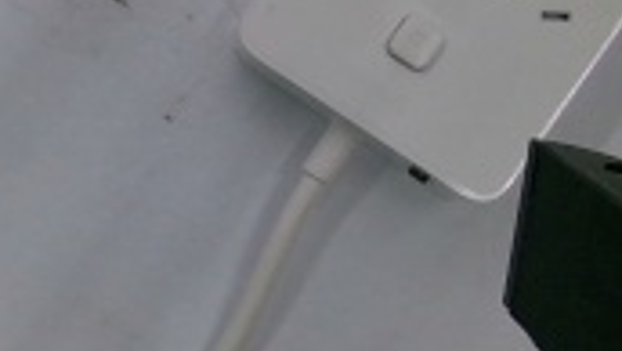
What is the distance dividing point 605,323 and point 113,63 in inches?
7.00

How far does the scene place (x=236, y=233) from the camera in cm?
24.5

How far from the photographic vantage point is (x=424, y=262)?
0.251 meters

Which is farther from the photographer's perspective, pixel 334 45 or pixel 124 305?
pixel 124 305

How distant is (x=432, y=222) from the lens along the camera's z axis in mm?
251

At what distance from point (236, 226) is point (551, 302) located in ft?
0.453

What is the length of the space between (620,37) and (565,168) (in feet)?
0.513

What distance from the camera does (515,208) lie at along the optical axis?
0.253 metres

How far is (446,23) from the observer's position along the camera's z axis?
0.718ft

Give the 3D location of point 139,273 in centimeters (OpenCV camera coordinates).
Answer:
(-5.4, 3.1, 24.3)

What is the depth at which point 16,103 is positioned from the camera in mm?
237

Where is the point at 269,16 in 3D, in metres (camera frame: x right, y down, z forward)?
(-0.012, -0.043, 0.215)

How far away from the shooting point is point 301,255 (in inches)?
9.73

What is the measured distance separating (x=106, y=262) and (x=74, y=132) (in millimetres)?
42

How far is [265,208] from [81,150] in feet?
0.199

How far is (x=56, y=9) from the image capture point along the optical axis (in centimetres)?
23.8

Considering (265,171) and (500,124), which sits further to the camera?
(265,171)

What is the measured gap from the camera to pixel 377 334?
250mm

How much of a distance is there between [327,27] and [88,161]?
0.085 m

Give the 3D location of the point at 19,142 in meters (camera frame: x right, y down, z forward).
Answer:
(-0.092, -0.010, 0.238)
